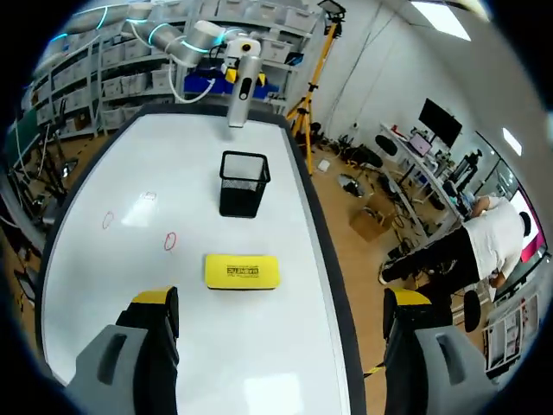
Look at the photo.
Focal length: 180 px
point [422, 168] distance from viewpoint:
1.4 metres
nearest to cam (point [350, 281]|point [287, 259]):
point [287, 259]
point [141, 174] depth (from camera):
0.3 metres
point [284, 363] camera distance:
0.2 metres
